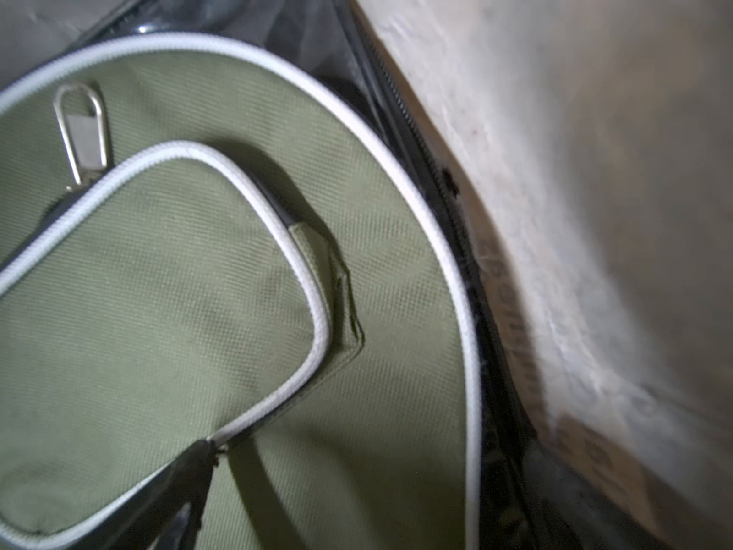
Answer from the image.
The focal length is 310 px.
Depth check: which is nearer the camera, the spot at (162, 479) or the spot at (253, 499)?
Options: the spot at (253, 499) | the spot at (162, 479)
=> the spot at (162, 479)
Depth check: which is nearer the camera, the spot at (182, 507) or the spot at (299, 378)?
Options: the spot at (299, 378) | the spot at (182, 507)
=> the spot at (182, 507)
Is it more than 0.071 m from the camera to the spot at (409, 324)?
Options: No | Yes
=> Yes
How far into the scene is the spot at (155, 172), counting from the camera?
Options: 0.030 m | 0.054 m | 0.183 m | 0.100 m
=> 0.100 m
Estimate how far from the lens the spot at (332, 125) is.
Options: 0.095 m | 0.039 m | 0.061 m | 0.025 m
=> 0.095 m
